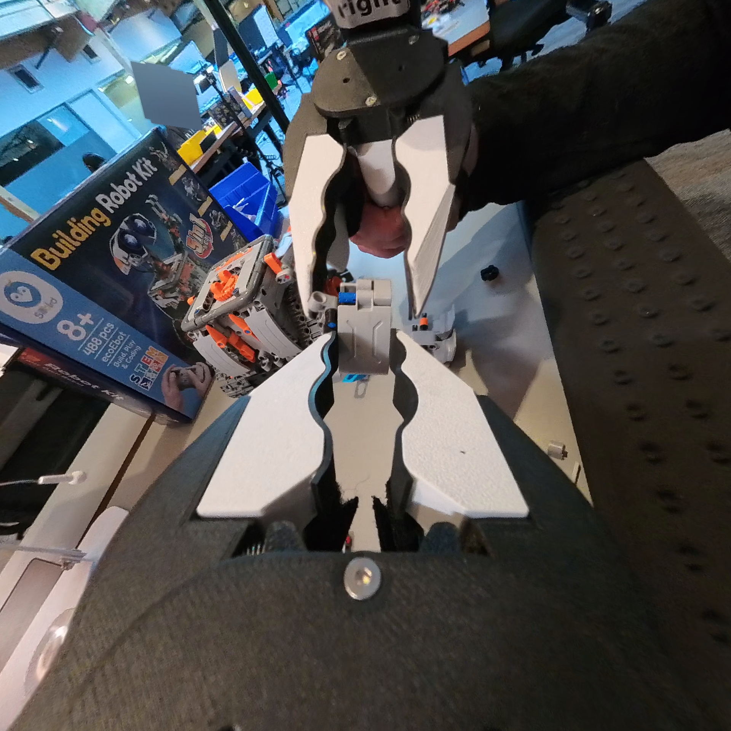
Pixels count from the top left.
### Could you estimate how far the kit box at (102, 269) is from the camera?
roughly 12.7 inches

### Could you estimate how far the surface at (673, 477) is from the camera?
roughly 5.6 inches

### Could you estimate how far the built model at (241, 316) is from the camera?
roughly 10.3 inches

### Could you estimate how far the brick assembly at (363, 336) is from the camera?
roughly 5.5 inches

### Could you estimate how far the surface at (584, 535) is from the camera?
roughly 2.3 inches

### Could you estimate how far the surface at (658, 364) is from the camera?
roughly 6.7 inches

